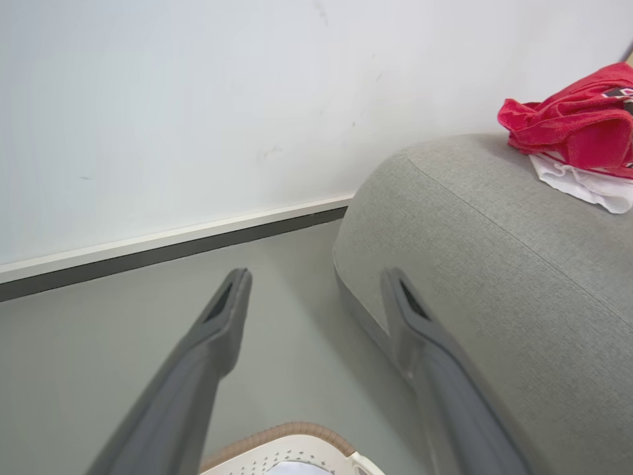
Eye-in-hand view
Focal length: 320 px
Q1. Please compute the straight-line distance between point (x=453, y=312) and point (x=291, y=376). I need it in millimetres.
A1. 279mm

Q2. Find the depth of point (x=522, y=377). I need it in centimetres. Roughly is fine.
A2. 33cm

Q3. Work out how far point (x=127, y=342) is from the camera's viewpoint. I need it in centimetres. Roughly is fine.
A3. 49cm

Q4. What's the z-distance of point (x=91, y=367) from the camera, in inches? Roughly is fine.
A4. 18in

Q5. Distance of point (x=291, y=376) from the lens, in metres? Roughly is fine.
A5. 0.51m

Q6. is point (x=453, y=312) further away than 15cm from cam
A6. Yes

